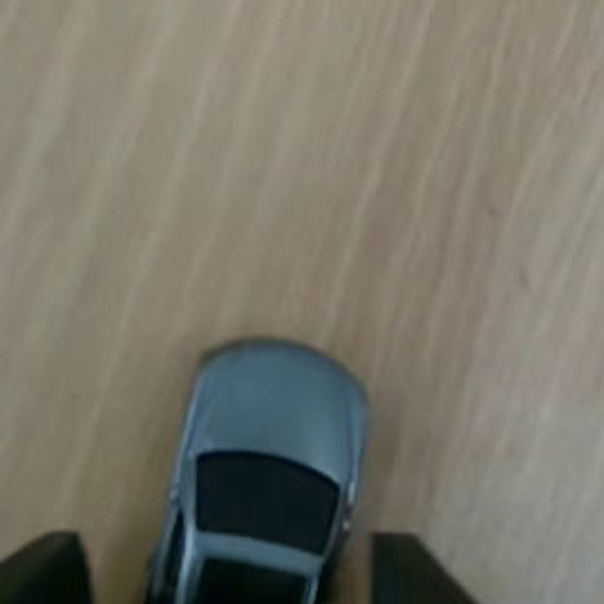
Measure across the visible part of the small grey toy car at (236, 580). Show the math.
Real size ≈ 2.3 cm
Opposite edges: (153, 561), (323, 601)
Size in the image = sqrt((323 - 153)^2 + (601 - 561)^2) = 175 px
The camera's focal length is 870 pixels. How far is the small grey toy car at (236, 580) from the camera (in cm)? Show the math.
Distance from the camera = focal length * real size / size in the image = 870 * 2.3 / 175 = 11.4 cm
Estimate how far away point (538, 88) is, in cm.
14.7
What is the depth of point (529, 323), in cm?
14.2
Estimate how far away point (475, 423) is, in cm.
13.9
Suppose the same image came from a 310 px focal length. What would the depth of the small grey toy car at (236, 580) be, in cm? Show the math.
Distance from the camera = focal length * real size / size in the image = 310 * 2.3 / 175 = 4.1 cm
